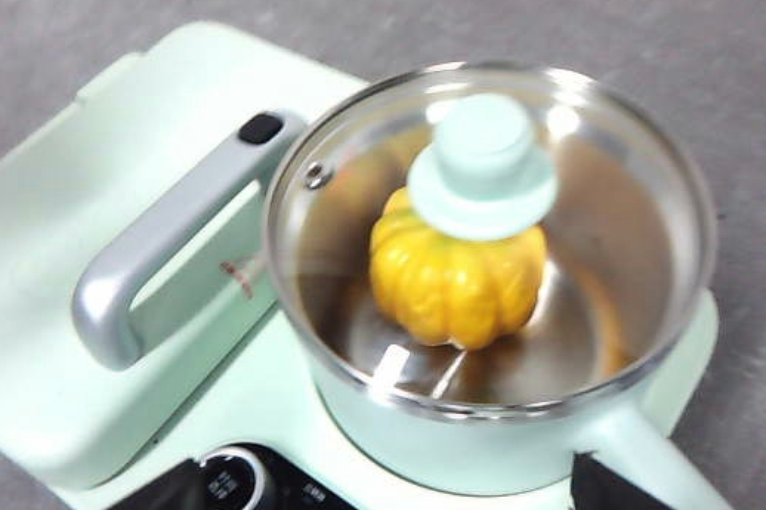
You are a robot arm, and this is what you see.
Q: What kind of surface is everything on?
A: Everything is on a plain grey surface.
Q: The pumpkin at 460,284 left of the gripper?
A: no
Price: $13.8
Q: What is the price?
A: The price is $13.8.
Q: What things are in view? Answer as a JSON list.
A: ["pot", "glass lid", "pumpkin", "green appliance with a silver handle", "control panel"]
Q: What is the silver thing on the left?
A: A handle
